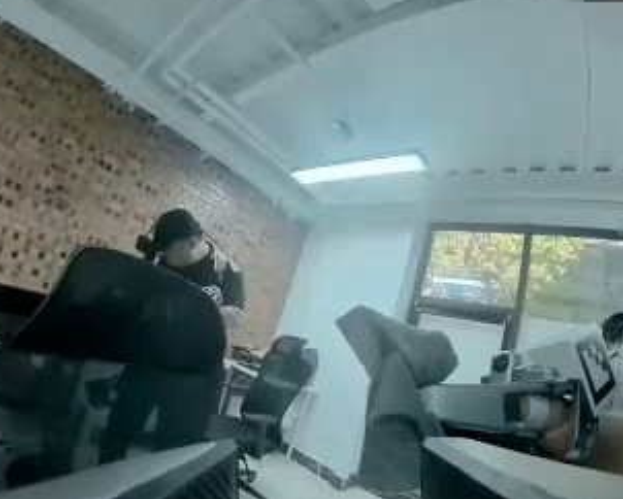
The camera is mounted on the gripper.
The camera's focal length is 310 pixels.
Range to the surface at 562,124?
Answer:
approx. 1.86 m
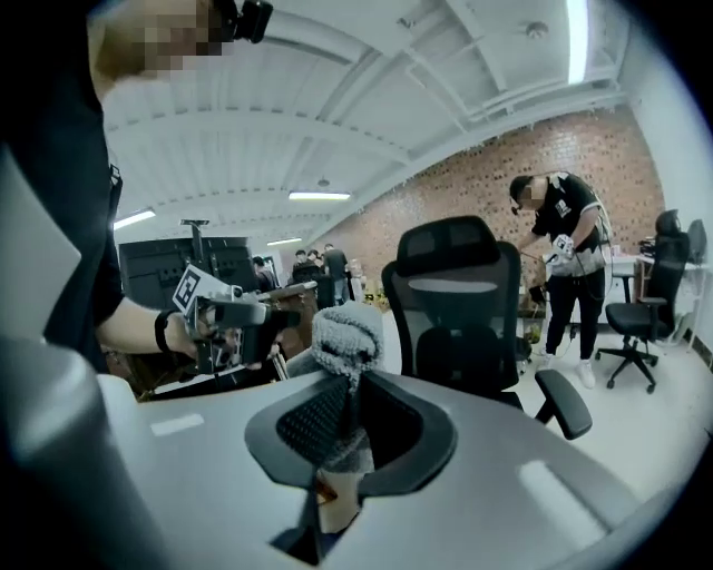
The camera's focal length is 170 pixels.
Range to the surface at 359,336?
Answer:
approx. 0.10 m
